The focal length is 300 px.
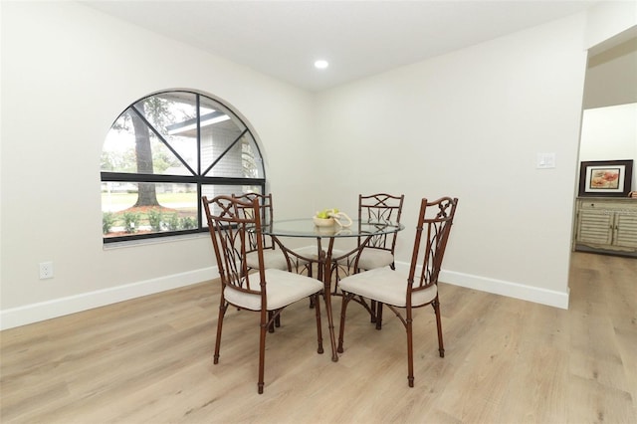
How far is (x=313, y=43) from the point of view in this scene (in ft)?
9.09

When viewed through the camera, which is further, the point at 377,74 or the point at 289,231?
the point at 377,74

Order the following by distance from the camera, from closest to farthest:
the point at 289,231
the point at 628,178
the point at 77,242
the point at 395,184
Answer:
the point at 289,231
the point at 77,242
the point at 395,184
the point at 628,178

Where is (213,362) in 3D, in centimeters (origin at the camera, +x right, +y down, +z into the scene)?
(-59, 85, 167)

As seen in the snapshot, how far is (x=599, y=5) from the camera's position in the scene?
7.16 feet

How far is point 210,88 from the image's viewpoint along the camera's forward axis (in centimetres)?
304

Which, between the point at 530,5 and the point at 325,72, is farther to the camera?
the point at 325,72

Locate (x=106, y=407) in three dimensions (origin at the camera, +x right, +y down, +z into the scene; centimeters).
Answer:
(-95, 88, 133)

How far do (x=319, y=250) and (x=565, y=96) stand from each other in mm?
2328

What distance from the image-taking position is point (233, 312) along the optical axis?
2375mm

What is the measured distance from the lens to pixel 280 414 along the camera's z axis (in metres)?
1.30

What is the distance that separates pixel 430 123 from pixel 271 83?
1.94 metres

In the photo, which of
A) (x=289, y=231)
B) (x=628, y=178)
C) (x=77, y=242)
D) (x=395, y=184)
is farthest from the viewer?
(x=628, y=178)

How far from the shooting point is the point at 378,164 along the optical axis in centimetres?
360

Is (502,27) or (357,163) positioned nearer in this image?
(502,27)

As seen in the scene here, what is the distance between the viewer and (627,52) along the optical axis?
281cm

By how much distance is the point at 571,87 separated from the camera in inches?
93.0

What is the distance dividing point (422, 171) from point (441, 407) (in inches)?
94.0

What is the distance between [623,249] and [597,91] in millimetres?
2347

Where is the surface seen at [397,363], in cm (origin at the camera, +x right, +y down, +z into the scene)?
(44, 85, 167)

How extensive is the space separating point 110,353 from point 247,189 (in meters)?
2.25

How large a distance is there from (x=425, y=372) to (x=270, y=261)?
4.15 ft

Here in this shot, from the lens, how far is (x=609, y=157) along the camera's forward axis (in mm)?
4602
